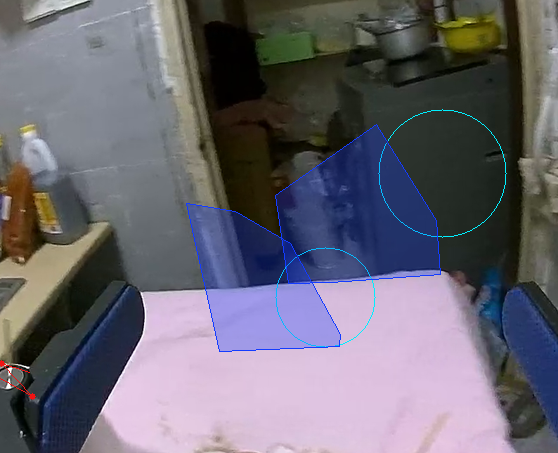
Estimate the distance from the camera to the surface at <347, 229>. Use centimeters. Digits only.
196.7
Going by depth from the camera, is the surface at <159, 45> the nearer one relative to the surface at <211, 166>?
yes
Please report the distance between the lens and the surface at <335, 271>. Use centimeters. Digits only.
189.0
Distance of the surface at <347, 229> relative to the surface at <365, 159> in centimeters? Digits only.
76.9
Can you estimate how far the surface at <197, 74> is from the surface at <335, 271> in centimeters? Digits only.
126.0
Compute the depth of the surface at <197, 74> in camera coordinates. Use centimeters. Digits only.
80.4
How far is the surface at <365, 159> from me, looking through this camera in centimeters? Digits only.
122.9
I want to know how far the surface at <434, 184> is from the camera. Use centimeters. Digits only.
119.2
